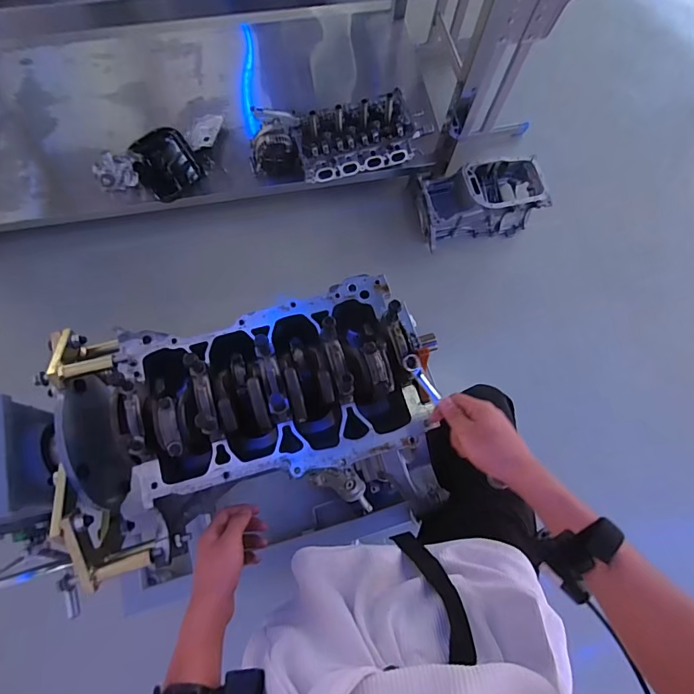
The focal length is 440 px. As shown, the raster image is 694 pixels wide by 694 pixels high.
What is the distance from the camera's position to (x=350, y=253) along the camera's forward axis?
1957 mm

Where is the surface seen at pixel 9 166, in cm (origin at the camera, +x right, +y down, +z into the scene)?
(-107.4, -57.6, 140.2)

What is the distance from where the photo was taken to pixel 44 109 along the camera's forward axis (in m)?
1.508

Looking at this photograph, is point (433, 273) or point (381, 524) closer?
point (381, 524)

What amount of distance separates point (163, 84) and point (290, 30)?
0.537 m

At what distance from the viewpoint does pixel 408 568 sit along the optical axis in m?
0.549

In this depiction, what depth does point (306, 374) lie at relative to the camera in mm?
618

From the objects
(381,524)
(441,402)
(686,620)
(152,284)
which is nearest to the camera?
(686,620)

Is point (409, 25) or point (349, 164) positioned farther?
point (409, 25)

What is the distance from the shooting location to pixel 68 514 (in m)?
0.518

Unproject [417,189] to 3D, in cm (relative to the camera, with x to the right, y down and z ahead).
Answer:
(24.7, -54.9, 154.4)

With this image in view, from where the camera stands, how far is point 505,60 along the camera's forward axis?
1.393 metres

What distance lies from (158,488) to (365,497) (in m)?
0.696

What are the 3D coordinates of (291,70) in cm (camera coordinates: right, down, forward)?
(-22.2, -110.8, 176.8)

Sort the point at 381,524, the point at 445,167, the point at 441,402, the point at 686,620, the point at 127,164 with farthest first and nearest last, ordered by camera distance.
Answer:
the point at 445,167 > the point at 127,164 > the point at 381,524 > the point at 441,402 > the point at 686,620

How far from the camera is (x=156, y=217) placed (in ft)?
5.601

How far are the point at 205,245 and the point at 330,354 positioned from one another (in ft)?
4.735

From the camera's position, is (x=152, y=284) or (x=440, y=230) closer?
(x=440, y=230)

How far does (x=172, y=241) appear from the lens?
1.772 metres

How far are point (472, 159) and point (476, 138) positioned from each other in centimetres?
12.4

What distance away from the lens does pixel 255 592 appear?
1082mm

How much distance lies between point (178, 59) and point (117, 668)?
2.028 m

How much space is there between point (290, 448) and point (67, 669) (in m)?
1.262
